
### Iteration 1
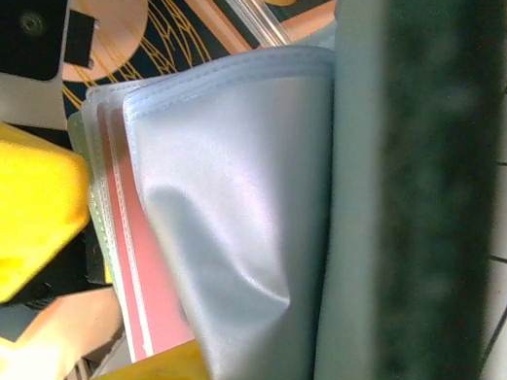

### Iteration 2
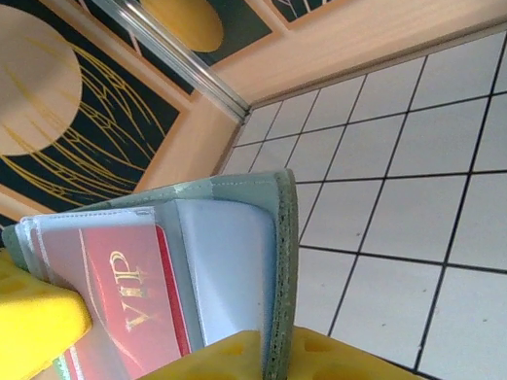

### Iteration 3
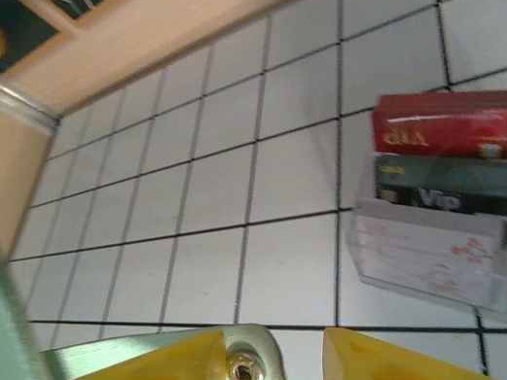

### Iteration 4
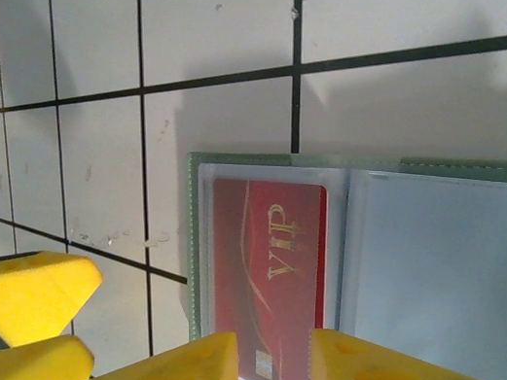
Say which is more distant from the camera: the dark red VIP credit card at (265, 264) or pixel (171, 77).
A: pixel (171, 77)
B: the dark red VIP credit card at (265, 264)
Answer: A: pixel (171, 77)
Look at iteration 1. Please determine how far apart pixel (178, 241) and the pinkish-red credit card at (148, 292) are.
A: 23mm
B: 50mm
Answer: B: 50mm
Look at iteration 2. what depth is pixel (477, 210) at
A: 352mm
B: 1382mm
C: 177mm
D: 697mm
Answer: A: 352mm
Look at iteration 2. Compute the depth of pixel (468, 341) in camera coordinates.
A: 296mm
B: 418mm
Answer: A: 296mm
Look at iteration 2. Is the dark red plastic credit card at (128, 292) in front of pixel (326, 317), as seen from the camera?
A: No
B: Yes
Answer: B: Yes
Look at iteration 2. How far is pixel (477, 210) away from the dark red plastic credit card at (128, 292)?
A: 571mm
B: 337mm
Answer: B: 337mm
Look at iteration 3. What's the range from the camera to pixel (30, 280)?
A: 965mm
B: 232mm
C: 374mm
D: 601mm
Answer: D: 601mm
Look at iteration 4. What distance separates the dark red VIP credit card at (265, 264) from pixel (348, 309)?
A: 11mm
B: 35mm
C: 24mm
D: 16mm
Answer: B: 35mm
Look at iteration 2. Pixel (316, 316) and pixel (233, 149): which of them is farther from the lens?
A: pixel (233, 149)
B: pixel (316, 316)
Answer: A: pixel (233, 149)
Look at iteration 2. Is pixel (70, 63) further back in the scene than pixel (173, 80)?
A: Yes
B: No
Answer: B: No
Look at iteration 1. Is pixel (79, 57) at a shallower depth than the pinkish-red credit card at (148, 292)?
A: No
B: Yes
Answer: A: No
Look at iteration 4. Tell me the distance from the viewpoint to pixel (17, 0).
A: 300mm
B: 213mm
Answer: A: 300mm
